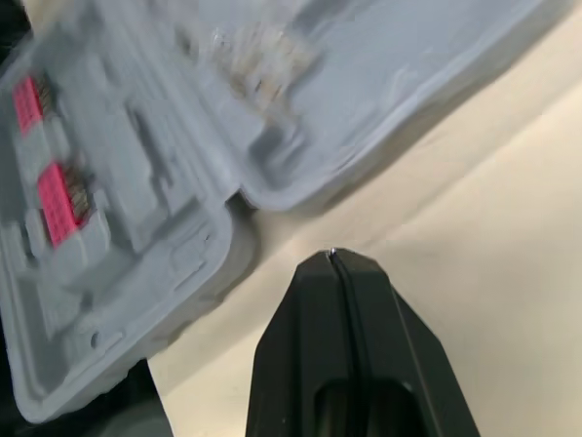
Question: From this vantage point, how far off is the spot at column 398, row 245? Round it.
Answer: It's 5 inches away.

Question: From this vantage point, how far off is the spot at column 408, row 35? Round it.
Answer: It's 5 inches away.

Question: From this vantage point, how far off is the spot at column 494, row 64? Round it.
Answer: It's 4 inches away.

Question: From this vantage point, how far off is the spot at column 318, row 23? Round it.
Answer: It's 6 inches away.

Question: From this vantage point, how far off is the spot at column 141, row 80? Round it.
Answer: It's 8 inches away.

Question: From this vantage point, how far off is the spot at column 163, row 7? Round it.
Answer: It's 8 inches away.

